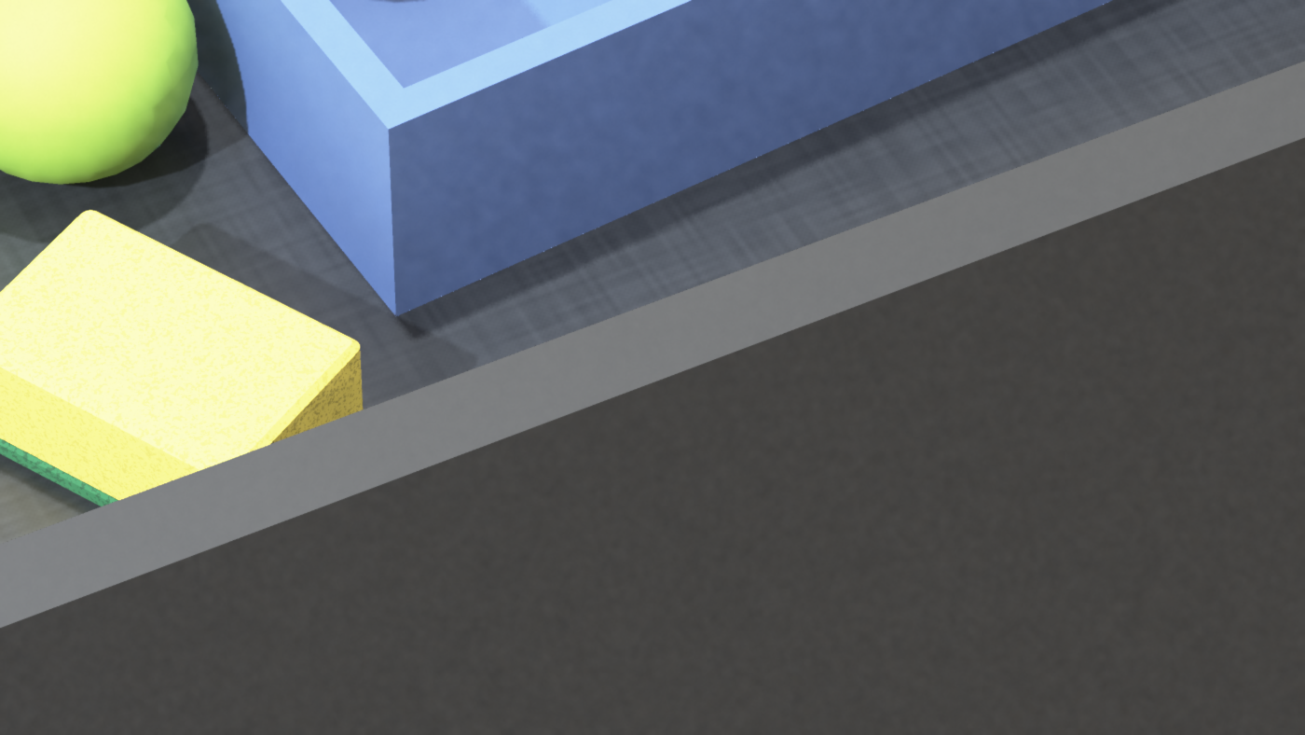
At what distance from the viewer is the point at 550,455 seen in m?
1.058

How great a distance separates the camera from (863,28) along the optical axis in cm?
151.1

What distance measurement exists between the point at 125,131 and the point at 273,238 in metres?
0.055

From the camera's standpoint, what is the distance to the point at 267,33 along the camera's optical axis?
147.8 cm

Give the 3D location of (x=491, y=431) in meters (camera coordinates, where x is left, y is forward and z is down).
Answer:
(0.033, 1.049, 0.013)

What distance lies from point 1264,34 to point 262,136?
0.303 metres

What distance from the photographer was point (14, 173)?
58.80 inches

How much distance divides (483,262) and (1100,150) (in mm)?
406

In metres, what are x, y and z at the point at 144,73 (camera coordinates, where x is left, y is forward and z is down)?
(0.144, 1.472, -0.083)

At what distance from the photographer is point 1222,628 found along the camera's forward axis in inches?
48.24

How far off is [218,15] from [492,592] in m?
0.463

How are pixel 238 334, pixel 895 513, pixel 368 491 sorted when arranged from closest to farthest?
1. pixel 368 491
2. pixel 895 513
3. pixel 238 334

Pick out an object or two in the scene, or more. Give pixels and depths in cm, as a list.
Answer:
- sponge (154, 365): 140.9 cm

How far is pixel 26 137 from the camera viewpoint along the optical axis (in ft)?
4.828

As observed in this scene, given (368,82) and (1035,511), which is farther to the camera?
(368,82)

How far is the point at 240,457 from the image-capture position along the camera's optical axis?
3.423 ft

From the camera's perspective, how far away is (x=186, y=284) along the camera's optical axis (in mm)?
1429

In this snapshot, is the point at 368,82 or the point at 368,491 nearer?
the point at 368,491
